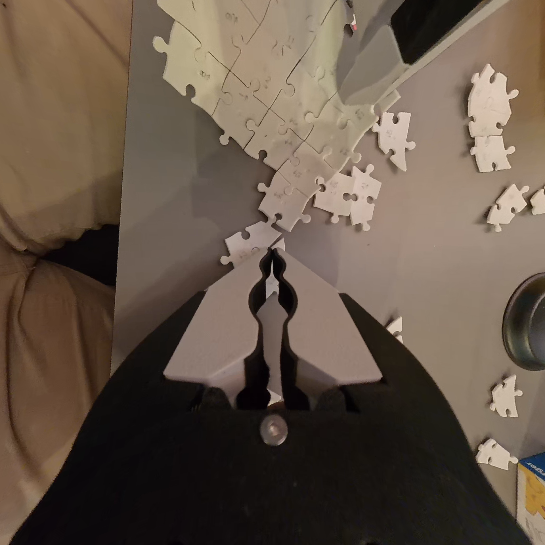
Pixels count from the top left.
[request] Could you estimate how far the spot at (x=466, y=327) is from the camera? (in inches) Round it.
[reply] Around 8 in.
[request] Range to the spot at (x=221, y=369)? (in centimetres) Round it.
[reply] Around 7 cm.
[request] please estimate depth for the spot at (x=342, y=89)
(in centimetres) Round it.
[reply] Around 11 cm.
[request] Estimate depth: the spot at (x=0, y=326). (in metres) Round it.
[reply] Around 0.17 m.
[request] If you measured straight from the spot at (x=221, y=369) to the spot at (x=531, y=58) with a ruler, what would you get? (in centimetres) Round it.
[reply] Around 32 cm.
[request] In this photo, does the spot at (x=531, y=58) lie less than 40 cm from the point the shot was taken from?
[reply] Yes.
